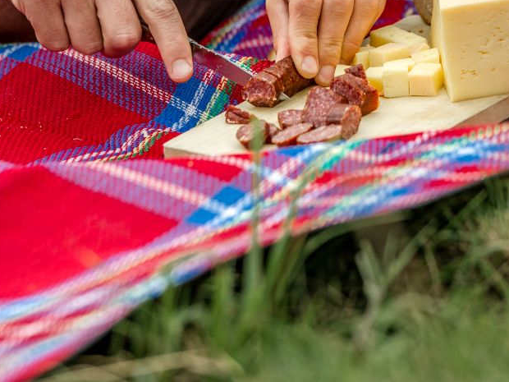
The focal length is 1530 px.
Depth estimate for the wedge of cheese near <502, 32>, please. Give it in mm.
1083 mm

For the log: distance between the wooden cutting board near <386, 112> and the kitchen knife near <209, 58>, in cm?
14.6 cm

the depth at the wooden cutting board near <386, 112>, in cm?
108.7 cm

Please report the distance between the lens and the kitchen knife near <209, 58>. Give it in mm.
1145 mm

